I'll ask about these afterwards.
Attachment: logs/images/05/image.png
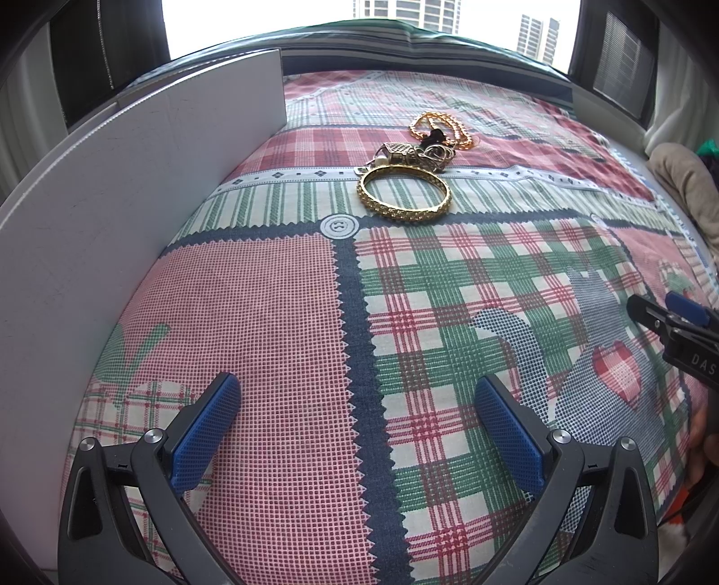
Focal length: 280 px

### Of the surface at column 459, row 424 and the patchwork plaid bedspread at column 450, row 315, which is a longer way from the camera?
patchwork plaid bedspread at column 450, row 315

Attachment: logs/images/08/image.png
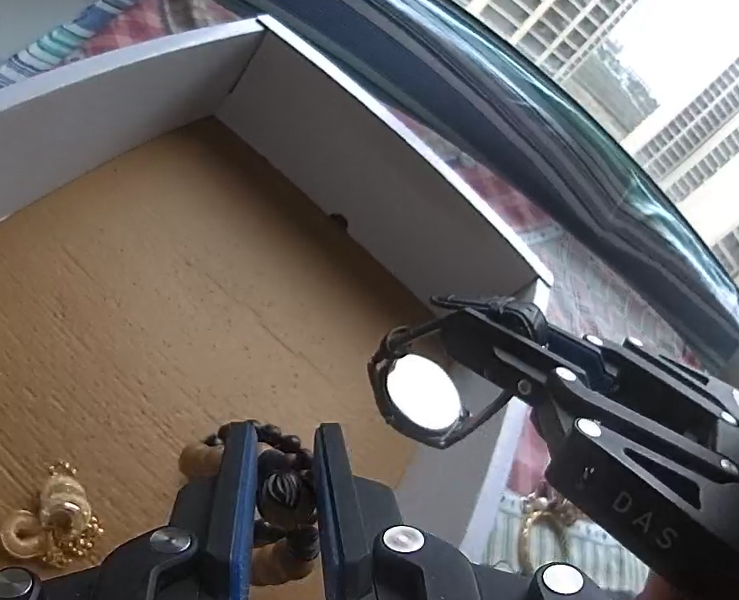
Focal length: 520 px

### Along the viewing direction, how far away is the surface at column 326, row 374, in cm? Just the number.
34.1

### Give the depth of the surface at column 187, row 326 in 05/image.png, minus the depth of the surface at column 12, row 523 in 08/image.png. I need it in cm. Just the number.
-5.2

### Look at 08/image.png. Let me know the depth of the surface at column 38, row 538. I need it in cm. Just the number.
18.0

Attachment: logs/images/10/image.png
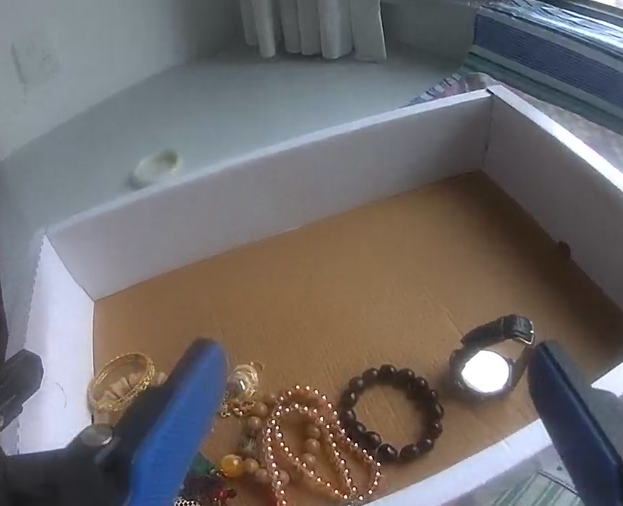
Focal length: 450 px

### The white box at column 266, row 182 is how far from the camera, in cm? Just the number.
40.6

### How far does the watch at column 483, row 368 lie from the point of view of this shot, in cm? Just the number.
30.1

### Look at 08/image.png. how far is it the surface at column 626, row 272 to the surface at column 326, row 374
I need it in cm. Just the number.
63.5

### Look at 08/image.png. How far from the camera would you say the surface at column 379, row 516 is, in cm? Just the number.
8.8

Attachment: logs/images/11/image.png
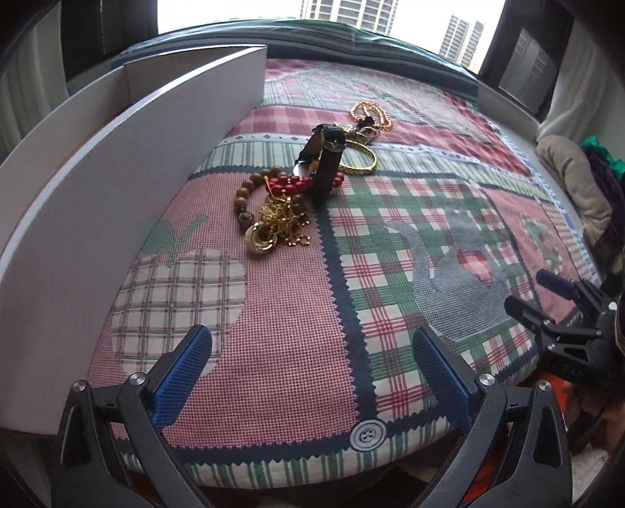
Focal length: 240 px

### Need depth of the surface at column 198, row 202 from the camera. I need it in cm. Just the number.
19.3

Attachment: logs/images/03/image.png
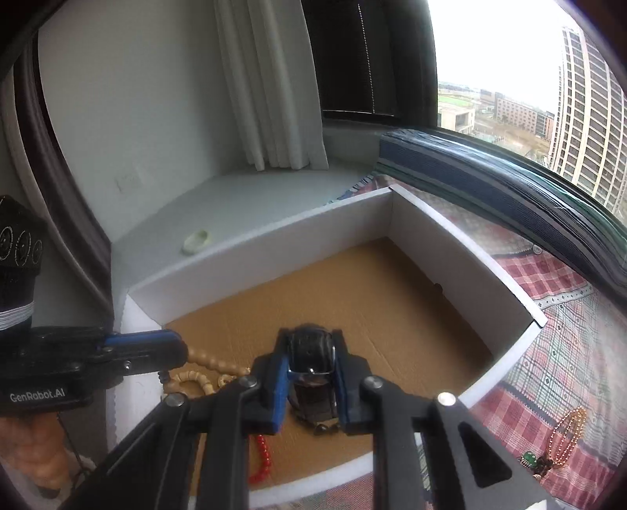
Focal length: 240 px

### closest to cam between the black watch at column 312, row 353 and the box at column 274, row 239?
black watch

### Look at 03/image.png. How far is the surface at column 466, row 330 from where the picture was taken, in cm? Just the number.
27.8

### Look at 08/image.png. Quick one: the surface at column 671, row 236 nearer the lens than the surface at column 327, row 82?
No.

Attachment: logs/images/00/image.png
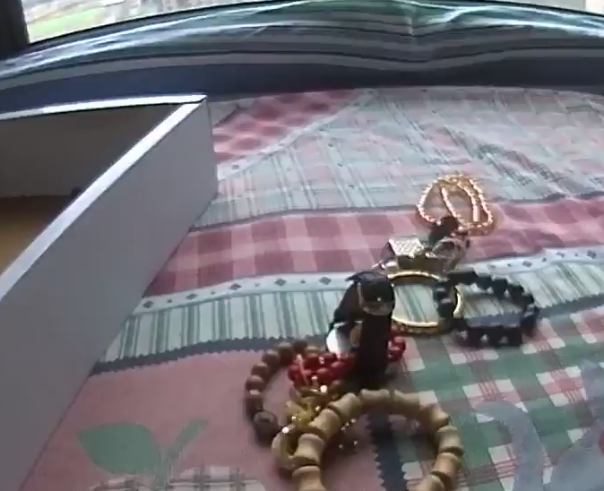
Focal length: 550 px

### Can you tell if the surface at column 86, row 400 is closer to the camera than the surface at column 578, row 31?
Yes.

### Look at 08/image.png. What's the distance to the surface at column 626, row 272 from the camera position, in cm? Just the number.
77.7

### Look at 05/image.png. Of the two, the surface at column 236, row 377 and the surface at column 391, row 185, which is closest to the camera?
surface at column 236, row 377

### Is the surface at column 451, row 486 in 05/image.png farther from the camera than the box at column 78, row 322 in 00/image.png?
No.

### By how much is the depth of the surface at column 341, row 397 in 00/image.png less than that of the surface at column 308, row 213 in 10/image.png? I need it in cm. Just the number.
13.7

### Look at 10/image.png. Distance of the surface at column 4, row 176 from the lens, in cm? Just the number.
70.8

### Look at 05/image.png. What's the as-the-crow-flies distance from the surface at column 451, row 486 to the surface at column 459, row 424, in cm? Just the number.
2.6

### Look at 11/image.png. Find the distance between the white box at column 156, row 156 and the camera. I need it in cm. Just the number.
15.0

